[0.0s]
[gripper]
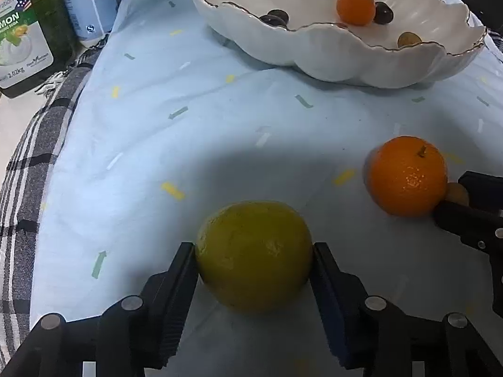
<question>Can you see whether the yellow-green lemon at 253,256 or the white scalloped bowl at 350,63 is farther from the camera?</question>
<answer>The white scalloped bowl, it's more distant.</answer>
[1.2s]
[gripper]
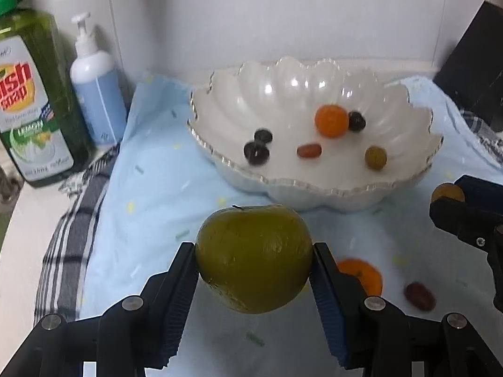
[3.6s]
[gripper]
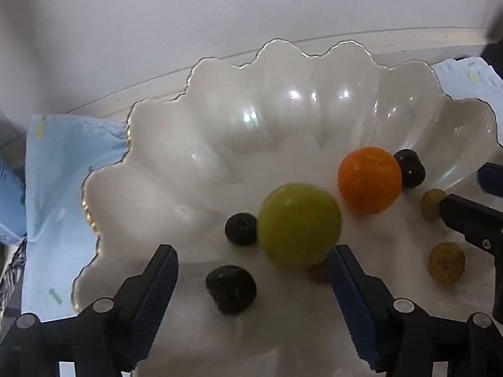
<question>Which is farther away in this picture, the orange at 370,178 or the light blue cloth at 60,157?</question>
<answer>The light blue cloth sits farther back.</answer>
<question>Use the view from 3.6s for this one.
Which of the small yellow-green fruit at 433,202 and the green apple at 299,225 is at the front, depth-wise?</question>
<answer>It's the green apple.</answer>
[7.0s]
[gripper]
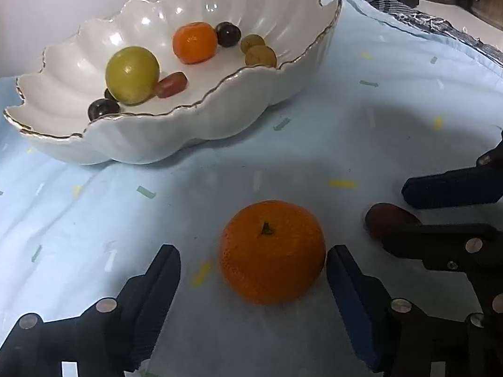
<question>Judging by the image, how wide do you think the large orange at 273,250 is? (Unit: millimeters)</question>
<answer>Best guess: 45 millimeters.</answer>
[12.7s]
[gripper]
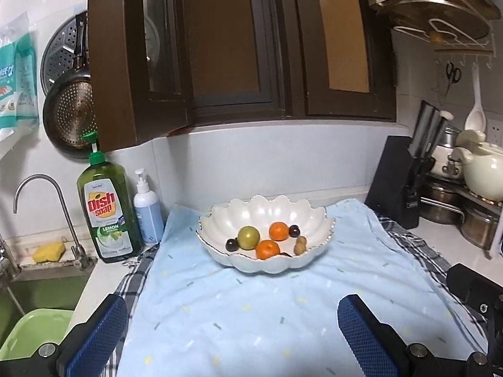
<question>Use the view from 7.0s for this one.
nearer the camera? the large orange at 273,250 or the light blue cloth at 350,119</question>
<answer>The large orange is in front.</answer>
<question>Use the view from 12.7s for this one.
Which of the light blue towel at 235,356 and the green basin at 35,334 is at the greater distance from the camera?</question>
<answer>The green basin, I'd say.</answer>
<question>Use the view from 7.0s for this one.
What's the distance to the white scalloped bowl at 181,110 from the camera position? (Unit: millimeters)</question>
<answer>About 125 millimeters.</answer>
